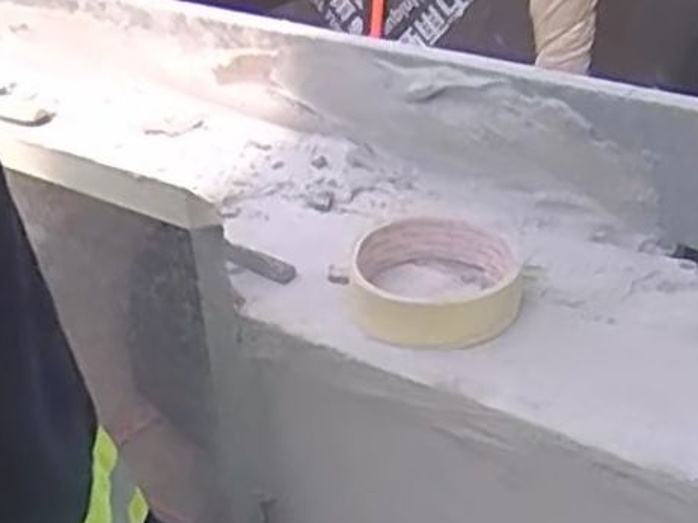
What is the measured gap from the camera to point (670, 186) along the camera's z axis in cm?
47.1

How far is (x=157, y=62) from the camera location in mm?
668

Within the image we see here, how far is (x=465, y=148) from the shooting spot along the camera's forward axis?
0.541m

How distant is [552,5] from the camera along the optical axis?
1.575 m

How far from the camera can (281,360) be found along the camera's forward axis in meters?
0.449

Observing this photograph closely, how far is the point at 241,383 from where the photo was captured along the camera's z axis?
0.472 m

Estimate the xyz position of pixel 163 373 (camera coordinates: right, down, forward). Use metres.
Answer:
(-0.093, 0.057, 0.483)

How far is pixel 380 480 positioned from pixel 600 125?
215mm

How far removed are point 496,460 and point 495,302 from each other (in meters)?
0.075

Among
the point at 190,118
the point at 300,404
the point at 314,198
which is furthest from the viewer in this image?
the point at 190,118

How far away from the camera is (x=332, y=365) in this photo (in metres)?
0.431

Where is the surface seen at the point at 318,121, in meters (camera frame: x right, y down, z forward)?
(-0.018, -0.089, 0.600)

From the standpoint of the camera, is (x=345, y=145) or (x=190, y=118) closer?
(x=345, y=145)

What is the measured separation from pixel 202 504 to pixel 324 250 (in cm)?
15.7

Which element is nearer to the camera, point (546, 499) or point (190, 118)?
point (546, 499)

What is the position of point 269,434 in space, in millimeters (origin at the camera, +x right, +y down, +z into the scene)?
(-40, 88, 480)

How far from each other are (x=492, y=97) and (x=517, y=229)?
3.10 inches

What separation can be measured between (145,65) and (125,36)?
2.4 cm

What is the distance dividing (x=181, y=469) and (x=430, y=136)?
0.235 metres

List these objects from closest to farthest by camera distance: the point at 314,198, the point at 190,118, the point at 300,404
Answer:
the point at 300,404, the point at 314,198, the point at 190,118

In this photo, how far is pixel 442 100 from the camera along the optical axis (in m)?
0.536

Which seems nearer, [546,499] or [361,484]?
[546,499]

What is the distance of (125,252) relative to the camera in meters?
0.450
